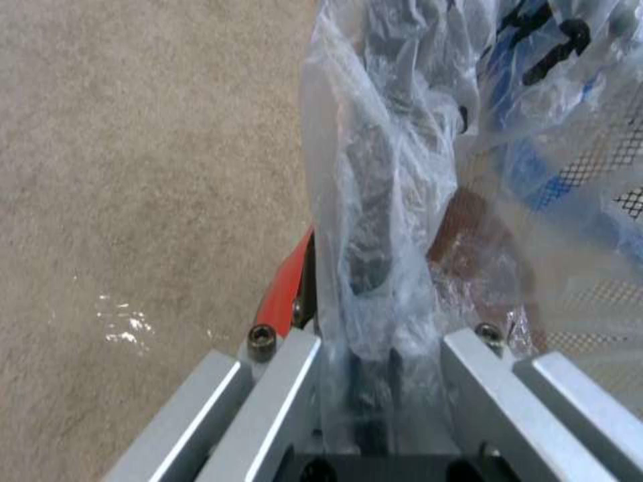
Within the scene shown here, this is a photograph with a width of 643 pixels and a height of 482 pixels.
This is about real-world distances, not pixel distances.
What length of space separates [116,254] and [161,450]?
371mm

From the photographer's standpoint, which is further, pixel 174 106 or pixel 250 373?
pixel 174 106

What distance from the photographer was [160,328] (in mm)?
362

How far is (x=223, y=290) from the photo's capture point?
404mm

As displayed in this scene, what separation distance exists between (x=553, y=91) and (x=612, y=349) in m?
0.117

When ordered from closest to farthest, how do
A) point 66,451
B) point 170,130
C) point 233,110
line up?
1. point 66,451
2. point 170,130
3. point 233,110

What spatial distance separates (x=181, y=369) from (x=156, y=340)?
0.036 m

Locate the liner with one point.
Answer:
[381, 167]

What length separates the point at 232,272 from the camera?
1.368 feet

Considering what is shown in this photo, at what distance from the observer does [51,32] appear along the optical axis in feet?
1.446

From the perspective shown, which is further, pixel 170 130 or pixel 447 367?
pixel 170 130

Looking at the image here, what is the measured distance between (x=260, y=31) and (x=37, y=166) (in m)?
0.391

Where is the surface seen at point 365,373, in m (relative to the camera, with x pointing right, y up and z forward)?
(0.012, -0.028, 0.092)

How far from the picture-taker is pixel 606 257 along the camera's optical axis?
0.177 m

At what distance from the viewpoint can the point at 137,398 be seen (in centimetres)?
32.9

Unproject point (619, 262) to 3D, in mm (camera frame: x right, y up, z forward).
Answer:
(160, -9, 174)

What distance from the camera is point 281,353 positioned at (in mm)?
82

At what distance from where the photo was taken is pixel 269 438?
61mm
